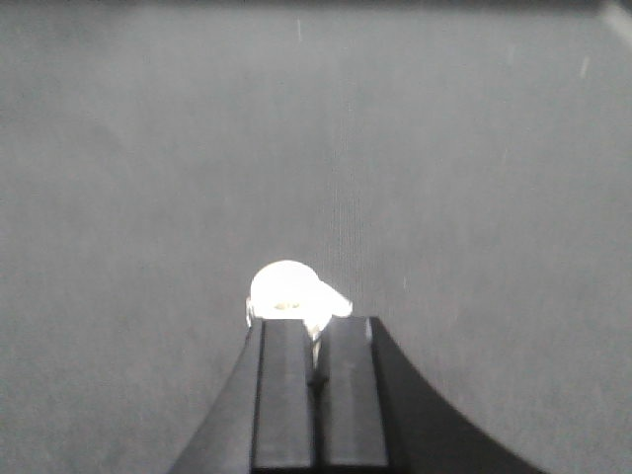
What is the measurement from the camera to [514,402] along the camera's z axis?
0.324 meters

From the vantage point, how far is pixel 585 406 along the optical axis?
1.069ft

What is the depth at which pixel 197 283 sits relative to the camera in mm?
393

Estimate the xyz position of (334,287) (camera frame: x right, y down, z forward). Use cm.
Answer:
(1.5, 5.3, 38.7)

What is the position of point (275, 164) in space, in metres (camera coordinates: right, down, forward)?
(-0.042, -0.058, 0.501)

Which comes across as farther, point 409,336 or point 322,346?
point 409,336

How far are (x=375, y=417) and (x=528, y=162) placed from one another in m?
0.486

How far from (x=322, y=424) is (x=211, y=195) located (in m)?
0.400

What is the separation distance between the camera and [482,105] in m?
0.587

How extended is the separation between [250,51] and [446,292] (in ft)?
1.454

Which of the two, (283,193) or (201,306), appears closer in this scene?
(201,306)

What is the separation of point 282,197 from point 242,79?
22.4 centimetres

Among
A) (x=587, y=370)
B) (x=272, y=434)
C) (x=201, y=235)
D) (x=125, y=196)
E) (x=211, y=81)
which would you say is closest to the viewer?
(x=272, y=434)

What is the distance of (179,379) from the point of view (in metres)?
0.335

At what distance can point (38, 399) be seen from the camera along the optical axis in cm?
32.7

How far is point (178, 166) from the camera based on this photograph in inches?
19.54

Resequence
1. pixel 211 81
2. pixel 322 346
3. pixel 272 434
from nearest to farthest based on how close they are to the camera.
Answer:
pixel 272 434 < pixel 322 346 < pixel 211 81

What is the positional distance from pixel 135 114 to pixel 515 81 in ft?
1.536

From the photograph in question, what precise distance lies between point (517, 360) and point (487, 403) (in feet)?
0.150

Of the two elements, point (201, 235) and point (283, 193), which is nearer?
point (201, 235)

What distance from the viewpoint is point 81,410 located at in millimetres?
321

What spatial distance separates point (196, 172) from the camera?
19.32 inches

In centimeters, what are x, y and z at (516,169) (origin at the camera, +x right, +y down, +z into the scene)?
(20.8, -5.3, 50.6)
